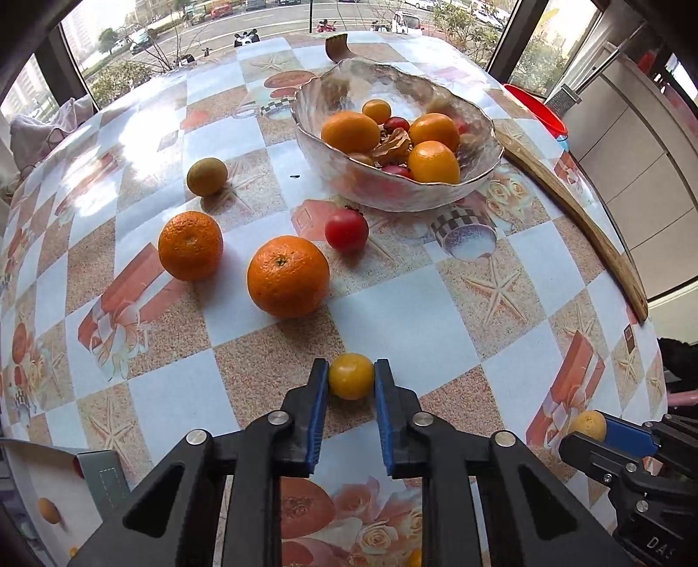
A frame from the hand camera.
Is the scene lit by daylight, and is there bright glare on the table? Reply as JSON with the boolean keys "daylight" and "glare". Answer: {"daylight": true, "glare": true}
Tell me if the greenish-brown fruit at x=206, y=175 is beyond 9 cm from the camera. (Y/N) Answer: Y
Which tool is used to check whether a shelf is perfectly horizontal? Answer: A spirit level
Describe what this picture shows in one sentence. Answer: A black gripper holds a small round yellow fruit above a table with oranges, a red tomato and a glass bowl of fruit, with windows behind.
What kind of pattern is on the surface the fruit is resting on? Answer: Checks with starfish and flowers
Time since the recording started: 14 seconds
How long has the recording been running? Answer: 14 seconds
